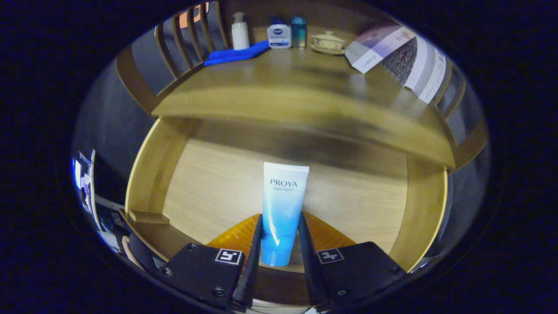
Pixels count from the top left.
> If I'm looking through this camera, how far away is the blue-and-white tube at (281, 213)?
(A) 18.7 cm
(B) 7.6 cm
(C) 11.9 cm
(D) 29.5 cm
(C)
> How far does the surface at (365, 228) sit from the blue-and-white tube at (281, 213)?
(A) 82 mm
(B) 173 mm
(B)
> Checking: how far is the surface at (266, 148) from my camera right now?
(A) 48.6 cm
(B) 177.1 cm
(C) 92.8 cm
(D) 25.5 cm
(D)
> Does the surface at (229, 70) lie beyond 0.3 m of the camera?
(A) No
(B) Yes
(A)
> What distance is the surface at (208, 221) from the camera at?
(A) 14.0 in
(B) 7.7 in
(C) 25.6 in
(B)
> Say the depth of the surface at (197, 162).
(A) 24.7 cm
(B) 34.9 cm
(A)
